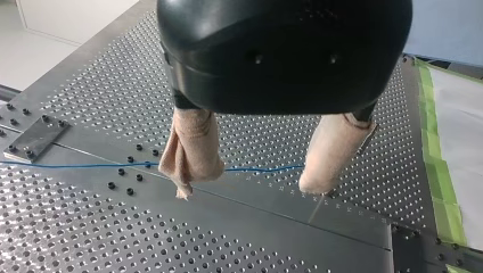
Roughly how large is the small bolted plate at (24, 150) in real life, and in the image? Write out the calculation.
Physical size ≈ 10.1 cm
Opposite edges: (14, 160), (56, 118)
Size in pixels = √((56 - 14)² + (160 - 118)²) = 59 px
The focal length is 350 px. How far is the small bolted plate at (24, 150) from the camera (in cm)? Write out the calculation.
Depth = focal length · physical size / size in pixels = 350 · 10.1 / 59 = 59.9 cm
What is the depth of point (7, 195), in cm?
49.6
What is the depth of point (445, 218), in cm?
61.3
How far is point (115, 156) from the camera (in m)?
0.579
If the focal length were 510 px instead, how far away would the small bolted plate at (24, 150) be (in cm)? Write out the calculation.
Depth = focal length · physical size / size in pixels = 510 · 10.1 / 59 = 87.3 cm
